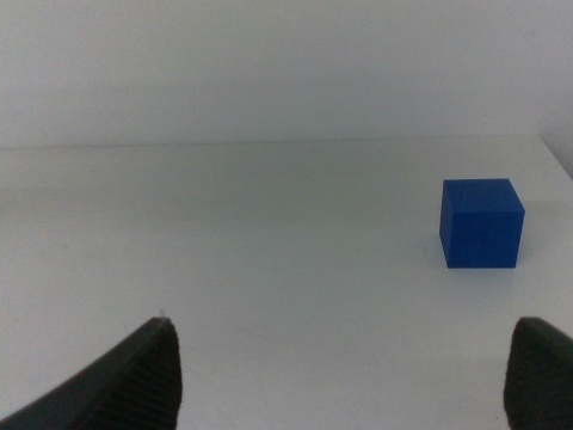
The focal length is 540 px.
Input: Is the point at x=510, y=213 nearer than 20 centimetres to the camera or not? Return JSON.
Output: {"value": false}
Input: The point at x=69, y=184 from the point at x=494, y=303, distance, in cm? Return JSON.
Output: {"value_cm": 43.1}
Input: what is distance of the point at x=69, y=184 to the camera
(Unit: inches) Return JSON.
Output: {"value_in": 22.6}
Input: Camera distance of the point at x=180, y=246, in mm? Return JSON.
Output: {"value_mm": 465}
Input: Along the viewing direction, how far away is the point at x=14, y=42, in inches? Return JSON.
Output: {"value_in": 24.5}
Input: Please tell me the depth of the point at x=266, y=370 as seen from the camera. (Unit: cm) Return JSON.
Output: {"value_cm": 34.2}
